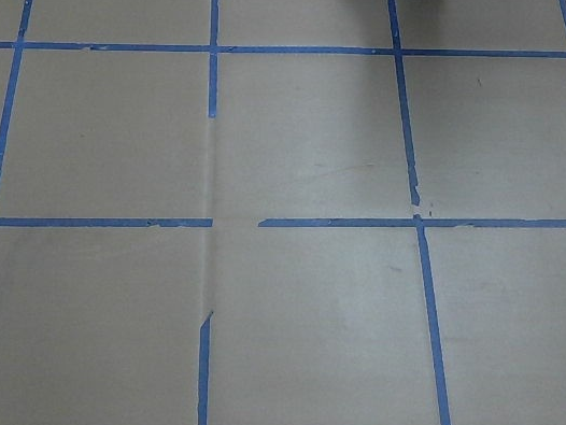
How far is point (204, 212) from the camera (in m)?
0.86
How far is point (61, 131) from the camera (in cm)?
90.1
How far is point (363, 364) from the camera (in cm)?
77.9
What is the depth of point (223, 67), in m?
0.95
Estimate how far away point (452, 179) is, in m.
0.90
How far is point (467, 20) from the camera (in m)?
1.01
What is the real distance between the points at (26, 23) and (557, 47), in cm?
70.2
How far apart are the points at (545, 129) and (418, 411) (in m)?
0.38
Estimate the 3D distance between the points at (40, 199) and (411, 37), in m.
0.51
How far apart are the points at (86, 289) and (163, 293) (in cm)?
8.2
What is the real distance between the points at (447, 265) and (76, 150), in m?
0.45
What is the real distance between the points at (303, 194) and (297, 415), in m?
0.24
